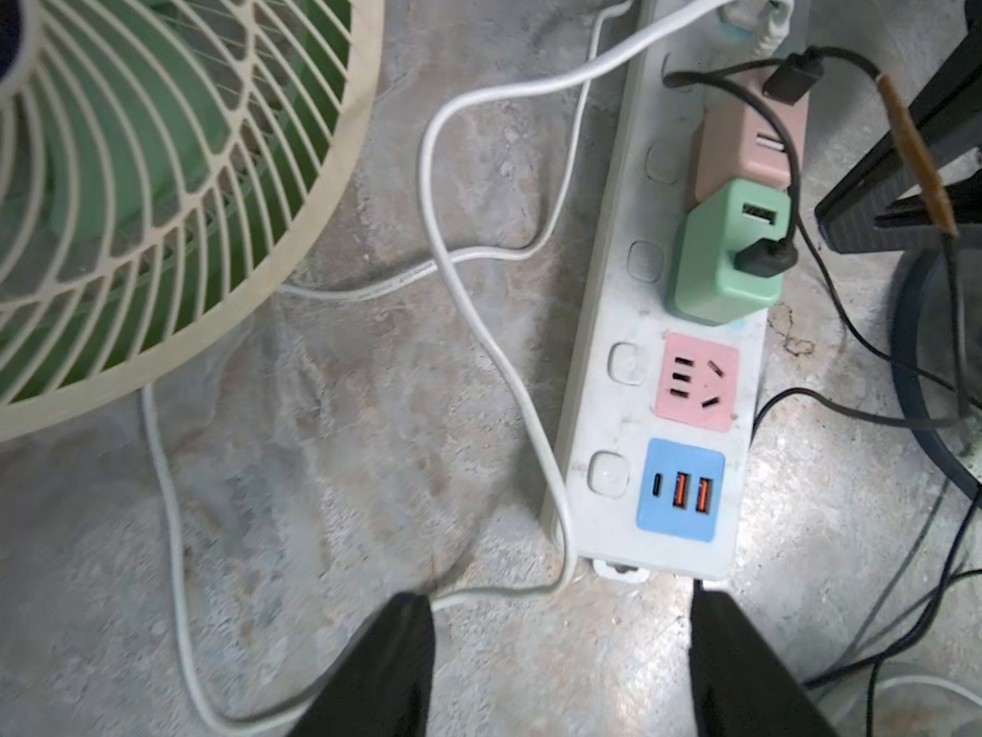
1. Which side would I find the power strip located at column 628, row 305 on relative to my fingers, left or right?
Right.
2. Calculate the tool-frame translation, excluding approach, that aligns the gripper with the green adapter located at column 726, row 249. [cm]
5.6 centimeters to the right / 3.2 centimeters up.
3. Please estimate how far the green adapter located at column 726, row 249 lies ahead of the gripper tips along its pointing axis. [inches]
4.0 inches.
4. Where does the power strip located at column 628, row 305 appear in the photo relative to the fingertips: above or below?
Above.
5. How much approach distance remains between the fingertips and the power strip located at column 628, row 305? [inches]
4.9 inches.
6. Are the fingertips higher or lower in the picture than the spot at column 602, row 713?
Higher.
